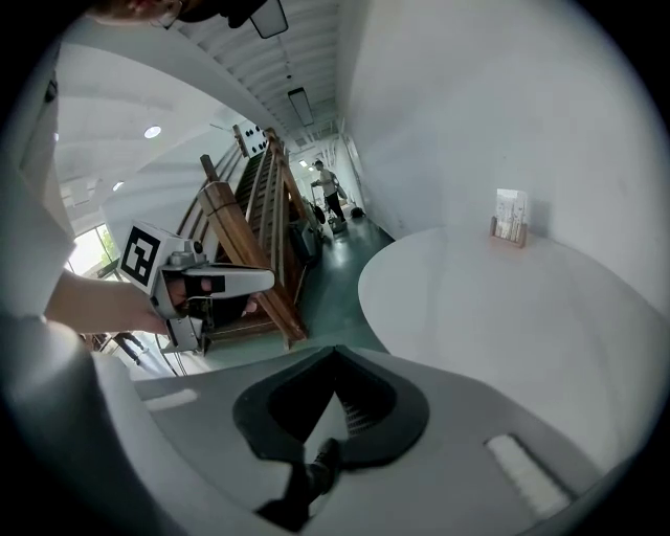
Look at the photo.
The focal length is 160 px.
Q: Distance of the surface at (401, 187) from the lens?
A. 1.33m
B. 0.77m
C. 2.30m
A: A
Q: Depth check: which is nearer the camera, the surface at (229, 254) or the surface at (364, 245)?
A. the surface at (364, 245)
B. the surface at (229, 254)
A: B
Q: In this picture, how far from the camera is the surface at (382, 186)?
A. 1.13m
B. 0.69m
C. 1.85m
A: C
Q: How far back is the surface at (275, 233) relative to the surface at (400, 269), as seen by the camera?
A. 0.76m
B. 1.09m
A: B
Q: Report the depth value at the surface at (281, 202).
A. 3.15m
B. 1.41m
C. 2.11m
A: C
